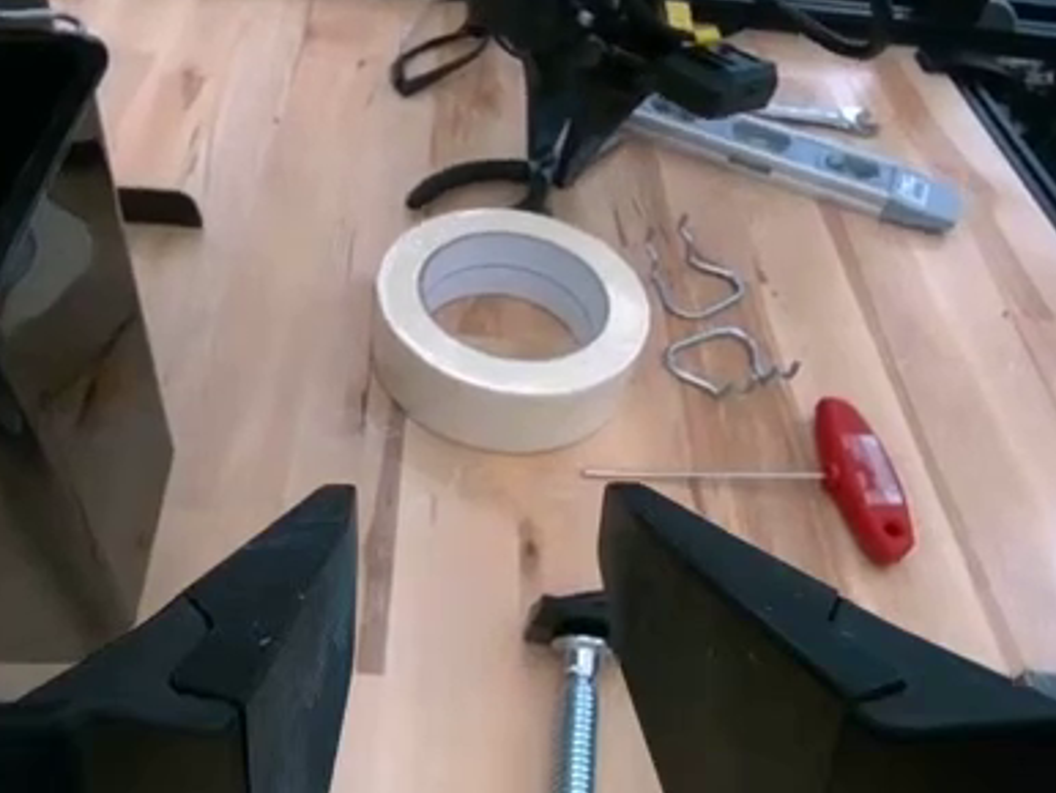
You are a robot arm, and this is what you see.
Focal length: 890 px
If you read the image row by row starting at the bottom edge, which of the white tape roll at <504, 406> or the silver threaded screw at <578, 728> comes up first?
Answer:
the silver threaded screw
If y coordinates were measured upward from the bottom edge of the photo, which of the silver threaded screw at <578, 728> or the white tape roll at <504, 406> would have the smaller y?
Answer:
the silver threaded screw
